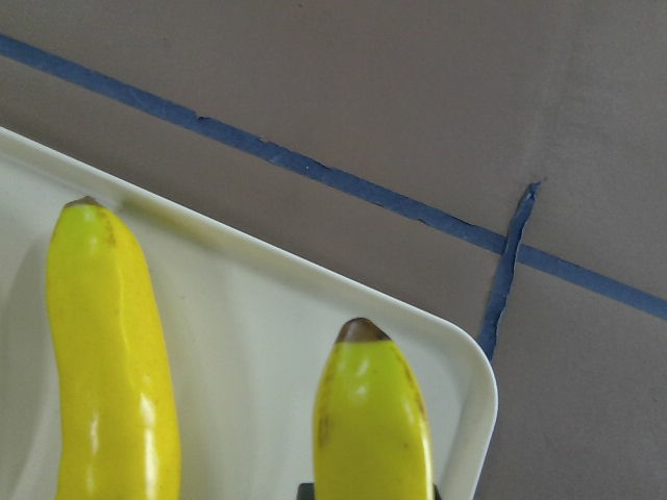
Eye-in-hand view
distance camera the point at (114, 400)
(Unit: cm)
about 16.9 cm
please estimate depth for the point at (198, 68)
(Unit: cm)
about 23.7 cm
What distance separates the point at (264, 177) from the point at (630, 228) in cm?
about 19.2 cm
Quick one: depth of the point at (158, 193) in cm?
about 22.2 cm
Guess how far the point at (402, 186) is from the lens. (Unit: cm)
about 24.1 cm
